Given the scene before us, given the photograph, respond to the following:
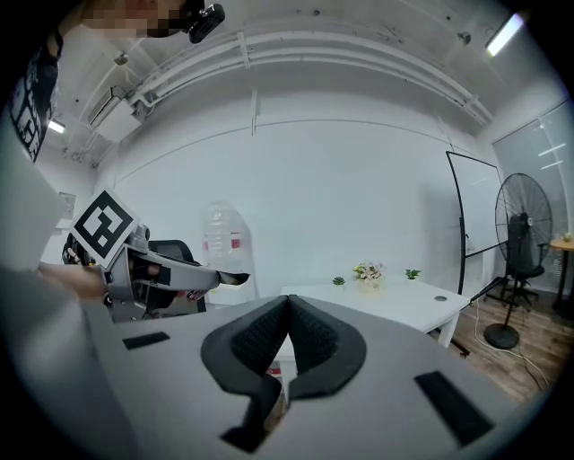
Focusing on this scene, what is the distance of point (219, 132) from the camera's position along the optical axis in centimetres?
111.0

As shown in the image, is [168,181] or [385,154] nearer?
[385,154]

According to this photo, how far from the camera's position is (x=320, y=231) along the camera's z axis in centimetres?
97.8

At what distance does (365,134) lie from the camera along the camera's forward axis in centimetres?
100.3

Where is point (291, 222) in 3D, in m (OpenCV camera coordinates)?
(0.021, -0.052, 0.998)

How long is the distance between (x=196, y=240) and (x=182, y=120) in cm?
158.3

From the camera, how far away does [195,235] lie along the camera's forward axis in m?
1.054

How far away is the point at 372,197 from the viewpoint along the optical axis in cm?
96.6

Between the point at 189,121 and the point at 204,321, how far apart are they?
2094 mm

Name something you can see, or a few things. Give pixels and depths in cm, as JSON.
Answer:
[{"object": "white table", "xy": [404, 304], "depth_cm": 47.1}]

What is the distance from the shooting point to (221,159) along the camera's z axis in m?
1.081

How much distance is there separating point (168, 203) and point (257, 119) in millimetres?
1220

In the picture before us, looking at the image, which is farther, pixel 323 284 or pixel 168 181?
pixel 168 181

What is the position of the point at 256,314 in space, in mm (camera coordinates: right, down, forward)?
(-20, 53, 77)

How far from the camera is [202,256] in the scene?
1.036 metres

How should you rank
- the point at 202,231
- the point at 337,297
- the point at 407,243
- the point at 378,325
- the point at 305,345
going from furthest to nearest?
the point at 407,243 → the point at 202,231 → the point at 337,297 → the point at 305,345 → the point at 378,325

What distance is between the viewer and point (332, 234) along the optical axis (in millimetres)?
971

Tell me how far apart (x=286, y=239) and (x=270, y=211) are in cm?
24.3
